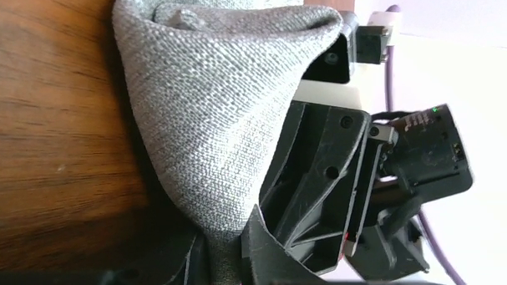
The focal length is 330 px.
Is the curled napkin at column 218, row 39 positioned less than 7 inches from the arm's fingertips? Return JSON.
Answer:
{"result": true}
